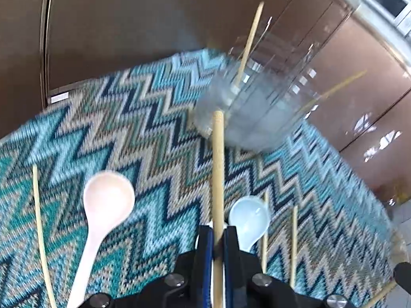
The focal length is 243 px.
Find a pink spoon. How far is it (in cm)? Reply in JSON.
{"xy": [106, 199], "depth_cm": 20.9}
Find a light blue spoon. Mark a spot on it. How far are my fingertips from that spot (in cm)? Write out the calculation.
Where the fingertips would meet: at (218, 231), depth ≈ 13.1 cm
Light blue spoon: at (249, 218), depth ≈ 27.6 cm
Forward = object depth − fingertip depth = 27.6 − 13.1 = 14.5 cm
Right of the fingertips ≈ 3.6 cm
Down from the fingertips ≈ 2.3 cm
Straight-line distance = √(forward² + right² + down²) = √(14.5² + 3.6² + 2.3²) = 15.1 cm
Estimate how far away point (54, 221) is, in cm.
18.5
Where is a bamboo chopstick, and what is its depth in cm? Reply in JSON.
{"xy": [218, 179], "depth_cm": 12.4}
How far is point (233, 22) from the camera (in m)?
0.463
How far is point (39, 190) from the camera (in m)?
0.191
